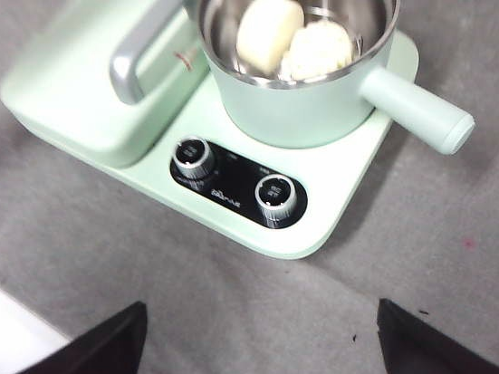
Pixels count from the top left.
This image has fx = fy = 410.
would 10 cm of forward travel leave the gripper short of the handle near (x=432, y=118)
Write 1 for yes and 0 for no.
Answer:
1
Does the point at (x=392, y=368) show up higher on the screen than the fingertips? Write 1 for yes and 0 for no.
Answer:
0.
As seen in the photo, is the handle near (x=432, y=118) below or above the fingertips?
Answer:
The handle near (x=432, y=118) appears above the fingertips in the photo.
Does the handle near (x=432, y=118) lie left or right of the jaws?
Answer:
Right, as far as I can tell.
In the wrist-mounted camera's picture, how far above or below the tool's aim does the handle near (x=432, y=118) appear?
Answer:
Target offset 3.3 cm up.
